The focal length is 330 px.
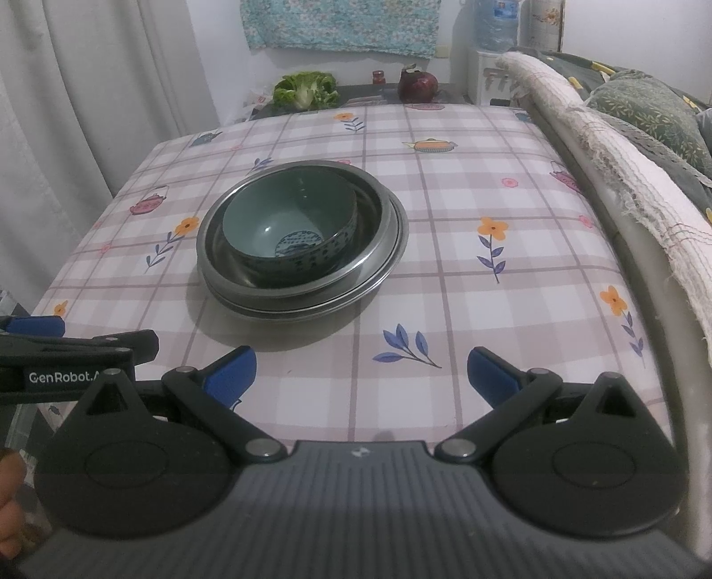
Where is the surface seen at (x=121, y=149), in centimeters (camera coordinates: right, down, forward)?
(-116.2, -58.7, 121.4)

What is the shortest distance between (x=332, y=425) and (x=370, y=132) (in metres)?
0.448

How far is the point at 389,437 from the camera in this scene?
201 mm

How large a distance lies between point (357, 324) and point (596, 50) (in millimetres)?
2411

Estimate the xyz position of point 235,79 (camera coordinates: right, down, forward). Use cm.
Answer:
(-79.7, -120.9, 173.8)

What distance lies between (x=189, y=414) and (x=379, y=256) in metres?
0.198

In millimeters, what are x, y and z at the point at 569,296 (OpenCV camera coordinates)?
(189, 23, 260)

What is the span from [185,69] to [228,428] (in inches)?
77.86

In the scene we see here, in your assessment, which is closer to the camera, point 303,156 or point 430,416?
point 430,416

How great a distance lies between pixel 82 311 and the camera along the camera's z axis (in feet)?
0.986

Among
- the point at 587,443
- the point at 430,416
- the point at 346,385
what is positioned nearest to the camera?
the point at 587,443

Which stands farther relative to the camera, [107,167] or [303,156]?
[107,167]

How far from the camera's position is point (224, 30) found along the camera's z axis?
1.487 meters

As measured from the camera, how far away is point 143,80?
125.5 cm

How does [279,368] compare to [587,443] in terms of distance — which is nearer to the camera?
[587,443]

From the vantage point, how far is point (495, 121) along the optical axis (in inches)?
20.40

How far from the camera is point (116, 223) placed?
423mm

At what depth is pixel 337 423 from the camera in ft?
0.695

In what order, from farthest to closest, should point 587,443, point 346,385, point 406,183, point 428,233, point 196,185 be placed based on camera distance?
1. point 196,185
2. point 406,183
3. point 428,233
4. point 346,385
5. point 587,443

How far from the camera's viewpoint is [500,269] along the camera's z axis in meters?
0.290

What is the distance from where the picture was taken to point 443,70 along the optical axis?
73.06 inches

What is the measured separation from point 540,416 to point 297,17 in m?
2.295

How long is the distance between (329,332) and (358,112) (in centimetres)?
47.4
